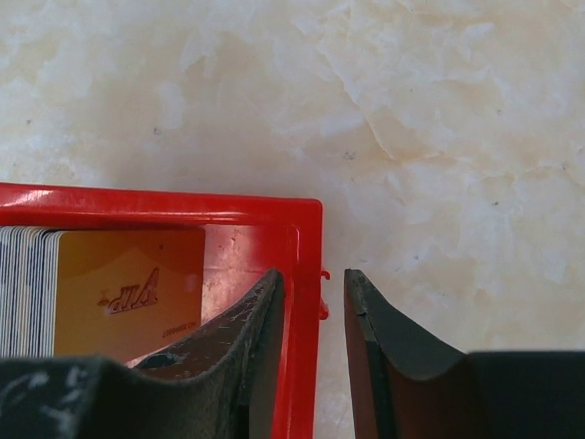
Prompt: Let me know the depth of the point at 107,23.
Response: Roughly 0.229 m.

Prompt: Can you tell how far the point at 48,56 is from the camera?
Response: 0.228 m or so.

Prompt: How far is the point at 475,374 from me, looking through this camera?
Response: Looks like 0.035 m.

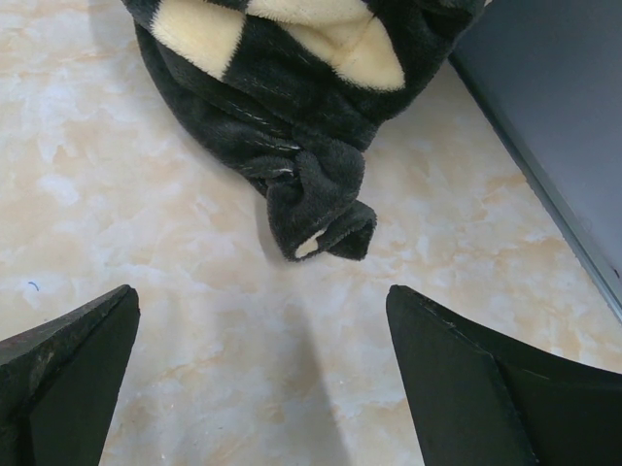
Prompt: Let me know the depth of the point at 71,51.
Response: Roughly 0.270 m.

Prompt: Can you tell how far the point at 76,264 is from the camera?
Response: 0.202 m or so.

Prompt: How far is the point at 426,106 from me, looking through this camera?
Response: Looks like 0.318 m.

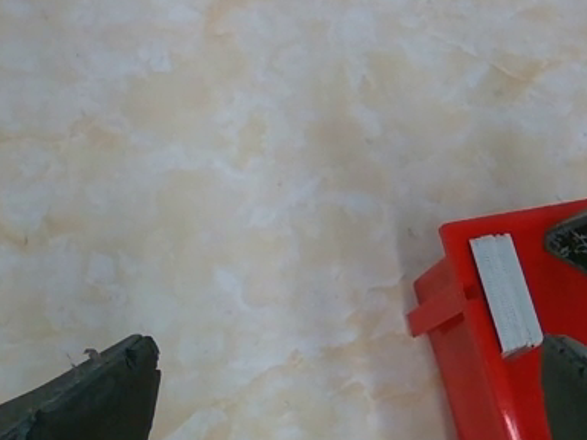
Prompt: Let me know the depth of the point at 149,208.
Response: Roughly 0.367 m.

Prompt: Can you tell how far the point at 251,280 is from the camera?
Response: 0.362 m or so.

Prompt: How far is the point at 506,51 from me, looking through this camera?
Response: Looks like 0.448 m.

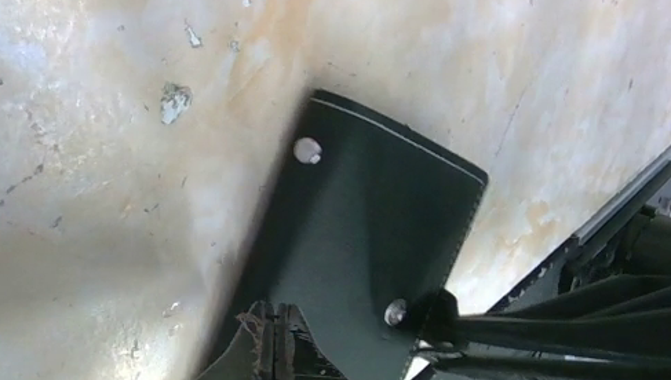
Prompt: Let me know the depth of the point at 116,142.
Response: Roughly 0.122 m.

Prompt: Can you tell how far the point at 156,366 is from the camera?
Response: 0.150 m or so.

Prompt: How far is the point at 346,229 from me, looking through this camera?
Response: Looks like 0.171 m.

